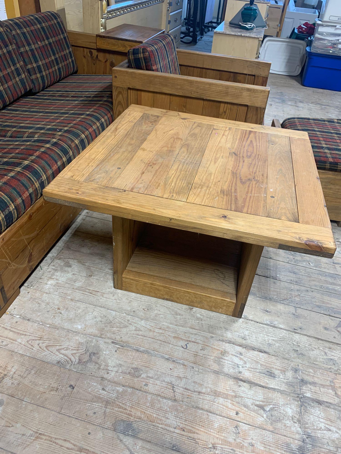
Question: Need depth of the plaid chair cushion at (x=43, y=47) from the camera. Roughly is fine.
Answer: 117 inches.

